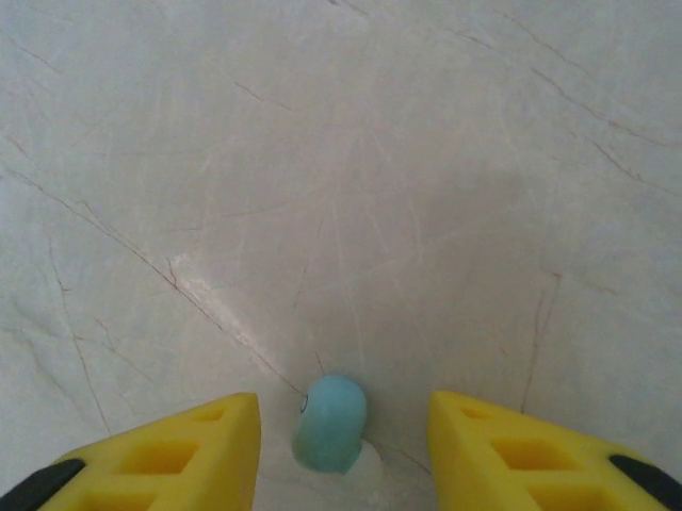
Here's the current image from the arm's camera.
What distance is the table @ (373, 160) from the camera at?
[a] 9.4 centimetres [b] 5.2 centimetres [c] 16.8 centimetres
a
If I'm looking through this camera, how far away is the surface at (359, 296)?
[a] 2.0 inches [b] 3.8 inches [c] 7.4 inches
b
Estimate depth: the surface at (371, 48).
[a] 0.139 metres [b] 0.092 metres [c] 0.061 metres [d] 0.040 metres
b
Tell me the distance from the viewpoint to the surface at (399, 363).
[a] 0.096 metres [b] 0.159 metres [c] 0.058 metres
a
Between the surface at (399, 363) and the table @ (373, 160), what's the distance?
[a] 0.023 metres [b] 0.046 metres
b
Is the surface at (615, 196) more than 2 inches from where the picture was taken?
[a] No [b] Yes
b
